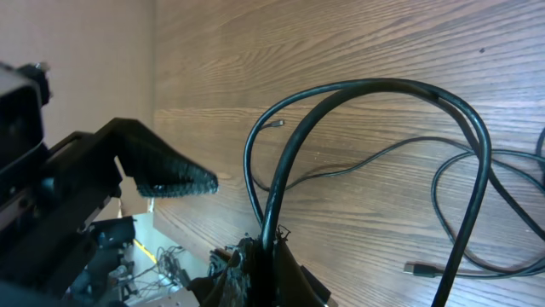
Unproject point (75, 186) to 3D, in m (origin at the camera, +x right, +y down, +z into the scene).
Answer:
(-0.121, 0.021, 0.170)

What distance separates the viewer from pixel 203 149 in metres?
0.758

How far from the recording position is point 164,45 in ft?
2.969

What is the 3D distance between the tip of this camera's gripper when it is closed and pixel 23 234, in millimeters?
149

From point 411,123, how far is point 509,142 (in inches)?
4.24

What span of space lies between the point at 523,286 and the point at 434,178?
143 mm

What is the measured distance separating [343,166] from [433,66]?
0.191m

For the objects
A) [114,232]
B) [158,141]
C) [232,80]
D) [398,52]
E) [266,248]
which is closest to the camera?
[266,248]

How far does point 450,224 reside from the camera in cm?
35.2

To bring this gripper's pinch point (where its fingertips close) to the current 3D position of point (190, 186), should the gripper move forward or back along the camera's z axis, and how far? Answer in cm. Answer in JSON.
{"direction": "forward", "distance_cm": 10.8}

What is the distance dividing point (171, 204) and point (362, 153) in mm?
683

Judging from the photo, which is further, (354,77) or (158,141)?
(354,77)

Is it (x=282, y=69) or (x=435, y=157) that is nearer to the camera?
(x=435, y=157)

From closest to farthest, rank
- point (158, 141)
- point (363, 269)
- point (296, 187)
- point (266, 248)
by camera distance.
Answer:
point (266, 248)
point (158, 141)
point (363, 269)
point (296, 187)

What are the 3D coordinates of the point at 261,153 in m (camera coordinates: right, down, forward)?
(-0.017, 0.004, 0.595)

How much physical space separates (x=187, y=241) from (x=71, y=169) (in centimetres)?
73.3

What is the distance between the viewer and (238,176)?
655 millimetres

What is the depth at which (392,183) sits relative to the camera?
402 mm

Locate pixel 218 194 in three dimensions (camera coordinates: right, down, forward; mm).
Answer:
(-133, 108, 715)

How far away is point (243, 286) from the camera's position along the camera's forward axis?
62mm

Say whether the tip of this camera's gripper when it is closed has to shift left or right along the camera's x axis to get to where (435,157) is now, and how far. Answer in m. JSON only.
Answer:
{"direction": "right", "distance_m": 0.218}

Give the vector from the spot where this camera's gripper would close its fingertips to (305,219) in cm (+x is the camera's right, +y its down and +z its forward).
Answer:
(6.6, 9.1, 42.3)

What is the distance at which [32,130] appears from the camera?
145 mm

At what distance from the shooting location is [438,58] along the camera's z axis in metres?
0.355

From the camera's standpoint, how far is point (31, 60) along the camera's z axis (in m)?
0.747

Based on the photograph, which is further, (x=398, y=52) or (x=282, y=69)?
(x=282, y=69)

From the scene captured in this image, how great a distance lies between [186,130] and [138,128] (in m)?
0.640
